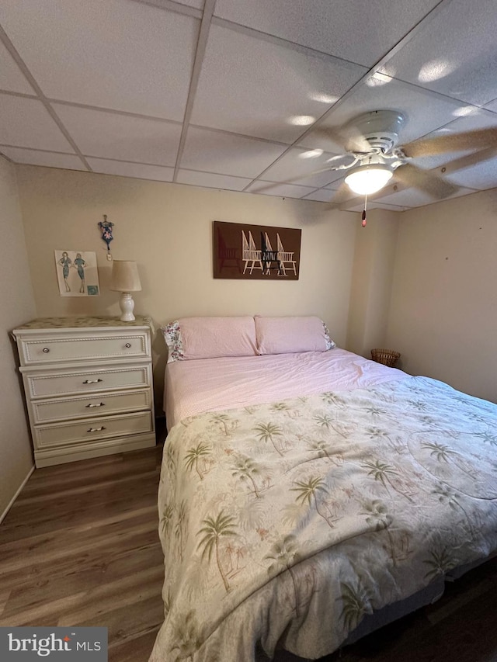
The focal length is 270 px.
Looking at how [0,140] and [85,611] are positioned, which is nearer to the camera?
[85,611]

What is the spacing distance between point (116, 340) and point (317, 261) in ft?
7.46

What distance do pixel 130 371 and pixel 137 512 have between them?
100 cm

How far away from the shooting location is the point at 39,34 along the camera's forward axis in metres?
0.91

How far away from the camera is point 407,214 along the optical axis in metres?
2.97

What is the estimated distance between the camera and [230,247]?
8.85ft

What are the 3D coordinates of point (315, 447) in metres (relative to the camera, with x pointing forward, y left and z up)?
(1.22, -0.31, -0.53)

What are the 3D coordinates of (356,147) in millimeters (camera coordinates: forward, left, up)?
(1604, -648, 1109)

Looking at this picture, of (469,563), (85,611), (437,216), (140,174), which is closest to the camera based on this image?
(469,563)

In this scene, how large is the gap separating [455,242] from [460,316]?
69 cm

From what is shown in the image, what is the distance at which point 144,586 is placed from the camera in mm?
1282

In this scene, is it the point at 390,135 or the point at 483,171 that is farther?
the point at 483,171

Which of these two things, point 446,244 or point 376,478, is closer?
point 376,478

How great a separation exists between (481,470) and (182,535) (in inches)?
47.9

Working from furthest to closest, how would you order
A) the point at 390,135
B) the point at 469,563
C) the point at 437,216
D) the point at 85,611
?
the point at 437,216
the point at 390,135
the point at 85,611
the point at 469,563

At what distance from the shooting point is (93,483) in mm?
1905

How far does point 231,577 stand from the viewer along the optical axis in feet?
2.33

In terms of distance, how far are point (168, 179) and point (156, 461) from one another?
2.39m

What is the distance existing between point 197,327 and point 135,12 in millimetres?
1952

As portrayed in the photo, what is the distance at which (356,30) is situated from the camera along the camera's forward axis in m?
0.88

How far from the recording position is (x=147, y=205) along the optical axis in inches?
94.3

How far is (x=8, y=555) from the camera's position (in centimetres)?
140

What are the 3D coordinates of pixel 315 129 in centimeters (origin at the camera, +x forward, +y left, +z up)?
(145, -37, 110)
